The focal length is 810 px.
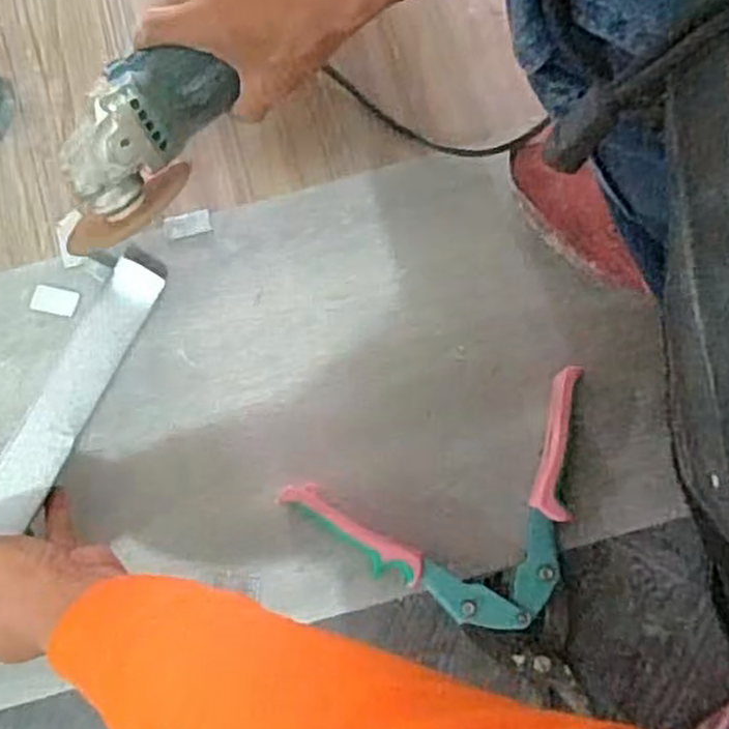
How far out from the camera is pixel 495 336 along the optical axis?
596 mm

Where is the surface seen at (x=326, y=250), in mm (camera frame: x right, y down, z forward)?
(-30, -86, 606)

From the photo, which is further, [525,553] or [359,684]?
[525,553]

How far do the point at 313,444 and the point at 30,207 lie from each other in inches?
11.08

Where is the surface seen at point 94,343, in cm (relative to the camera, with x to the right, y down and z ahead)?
(-18.2, -1.4, 52.7)

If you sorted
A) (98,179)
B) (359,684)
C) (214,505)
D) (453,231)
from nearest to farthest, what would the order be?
(359,684) < (98,179) < (214,505) < (453,231)

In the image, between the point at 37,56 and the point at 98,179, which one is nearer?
the point at 98,179

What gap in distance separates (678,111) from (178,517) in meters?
0.442

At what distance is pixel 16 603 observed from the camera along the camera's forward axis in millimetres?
389

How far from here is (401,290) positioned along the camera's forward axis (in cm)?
59.9

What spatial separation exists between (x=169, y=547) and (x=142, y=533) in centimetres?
2.1

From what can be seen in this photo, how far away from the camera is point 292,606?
545 mm

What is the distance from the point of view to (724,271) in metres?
0.191

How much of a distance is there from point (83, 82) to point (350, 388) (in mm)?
325

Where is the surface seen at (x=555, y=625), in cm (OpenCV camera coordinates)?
(12.4, 17.3, 56.3)

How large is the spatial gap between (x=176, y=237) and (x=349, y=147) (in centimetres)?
14.9

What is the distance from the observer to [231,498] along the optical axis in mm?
557

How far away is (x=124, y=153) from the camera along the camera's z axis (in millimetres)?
499

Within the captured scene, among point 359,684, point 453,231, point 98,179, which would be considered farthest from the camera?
point 453,231

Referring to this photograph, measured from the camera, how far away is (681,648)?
0.559 meters

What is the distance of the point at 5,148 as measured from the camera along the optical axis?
0.598 m

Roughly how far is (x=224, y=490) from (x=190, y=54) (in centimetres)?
29.0
